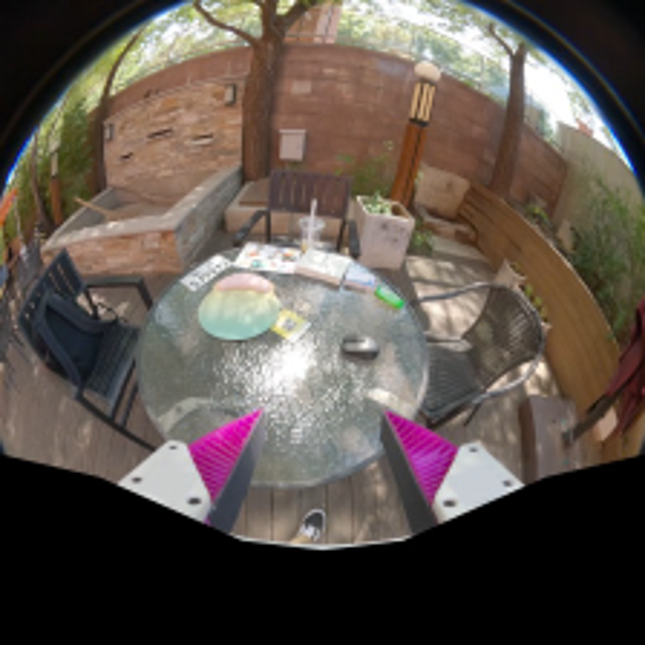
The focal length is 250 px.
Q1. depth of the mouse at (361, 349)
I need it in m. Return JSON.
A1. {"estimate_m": 0.6}

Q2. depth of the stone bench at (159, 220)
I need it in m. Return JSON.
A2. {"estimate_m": 1.6}

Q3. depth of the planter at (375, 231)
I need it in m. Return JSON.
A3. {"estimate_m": 1.9}

